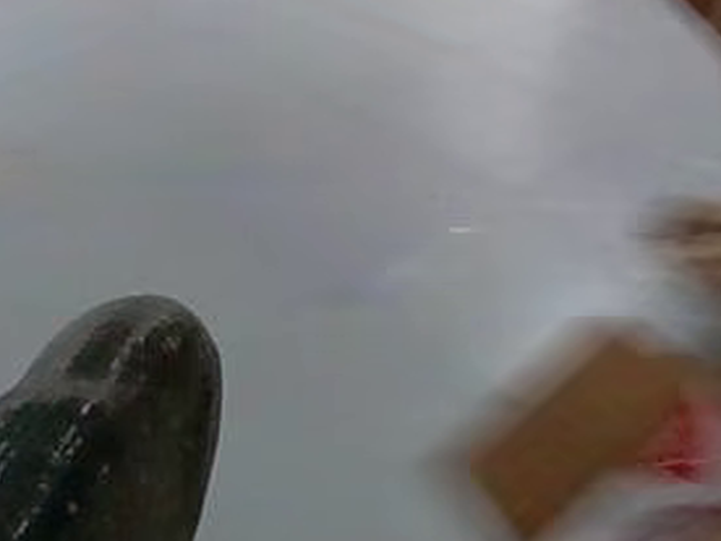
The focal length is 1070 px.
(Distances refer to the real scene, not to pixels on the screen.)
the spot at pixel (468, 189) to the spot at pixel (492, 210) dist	1.9 cm
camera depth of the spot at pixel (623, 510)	25.0 cm
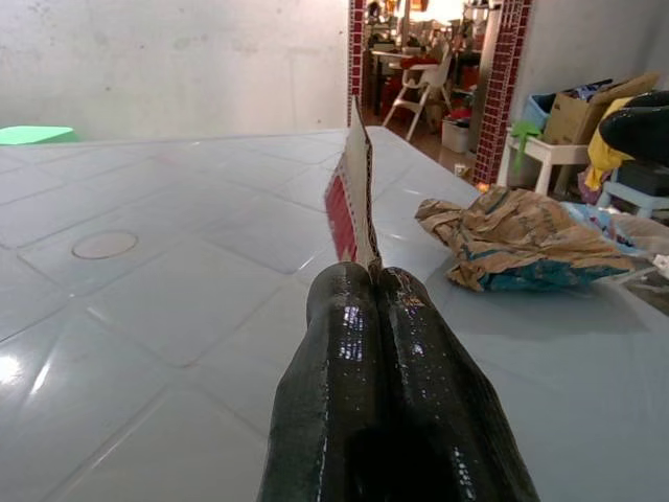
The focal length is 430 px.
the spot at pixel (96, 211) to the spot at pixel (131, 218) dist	4.2 cm
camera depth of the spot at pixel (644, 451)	17.7 cm
